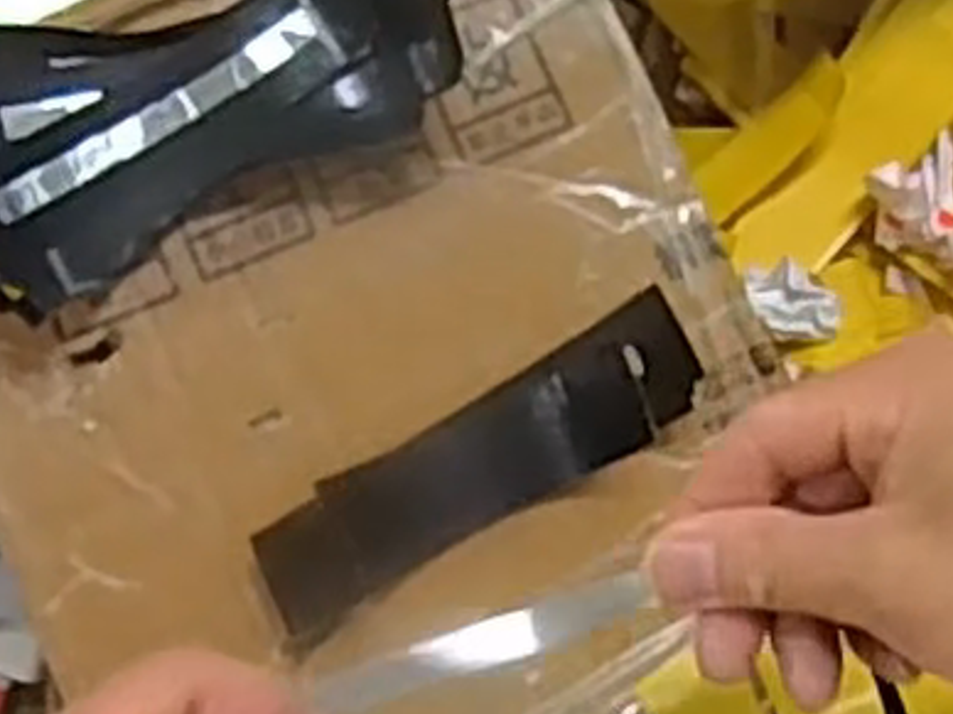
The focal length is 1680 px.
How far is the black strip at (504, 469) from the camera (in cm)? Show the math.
Edge pixels: (268, 598), (691, 343)
Real span: about 16.2 cm
Span in the image = sqrt((691 - 268)^2 + (598 - 343)^2) = 494 px
Distance = focal length * real span / span in the image = 1680 * 16.2 / 494 = 55.1 cm
